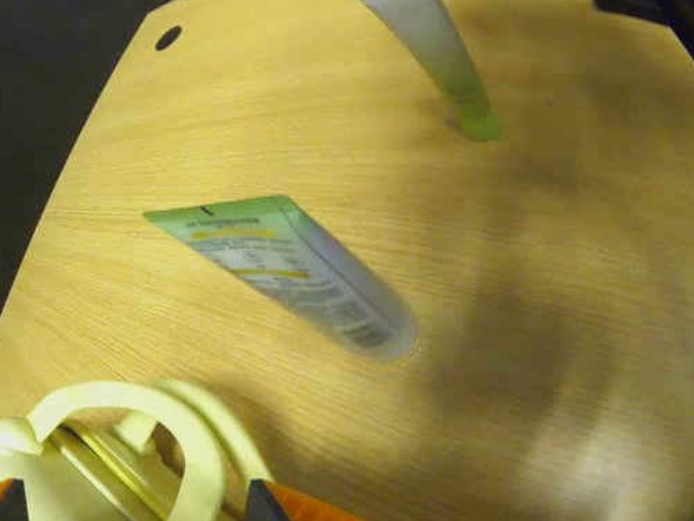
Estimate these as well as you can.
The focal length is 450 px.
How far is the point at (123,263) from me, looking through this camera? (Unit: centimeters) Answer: Approximately 39.7 centimeters.
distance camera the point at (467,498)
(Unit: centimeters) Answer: It's 19.4 centimeters away.
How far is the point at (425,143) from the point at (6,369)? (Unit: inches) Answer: My estimate is 21.7 inches.
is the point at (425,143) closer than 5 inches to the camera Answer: No.
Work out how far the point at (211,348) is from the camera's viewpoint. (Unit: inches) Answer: Looks like 12.0 inches.
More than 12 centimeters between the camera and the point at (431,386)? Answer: Yes.
